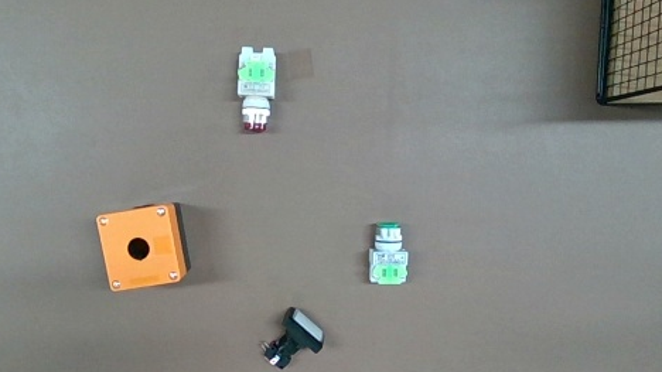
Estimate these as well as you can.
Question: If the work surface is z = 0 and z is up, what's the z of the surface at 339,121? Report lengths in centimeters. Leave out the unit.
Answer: 0

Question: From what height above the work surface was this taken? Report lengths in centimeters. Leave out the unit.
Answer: 59

